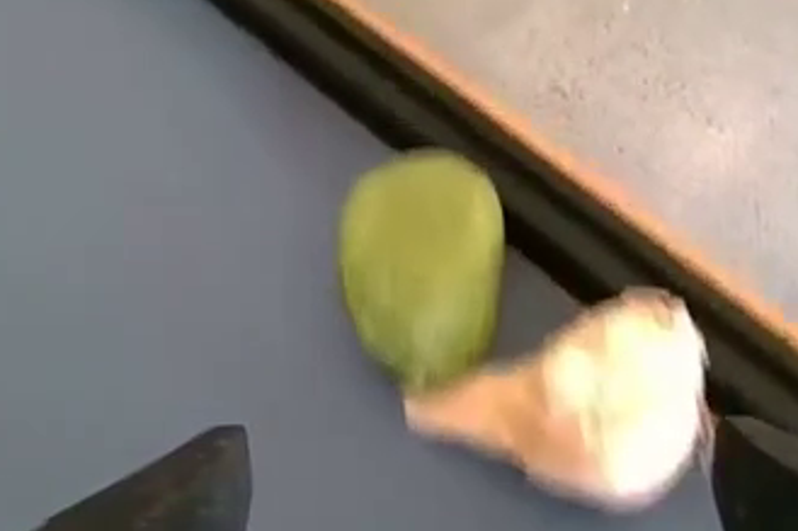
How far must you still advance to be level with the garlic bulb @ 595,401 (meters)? 0.062 m
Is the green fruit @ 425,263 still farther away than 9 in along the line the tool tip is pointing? No
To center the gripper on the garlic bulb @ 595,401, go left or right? Right
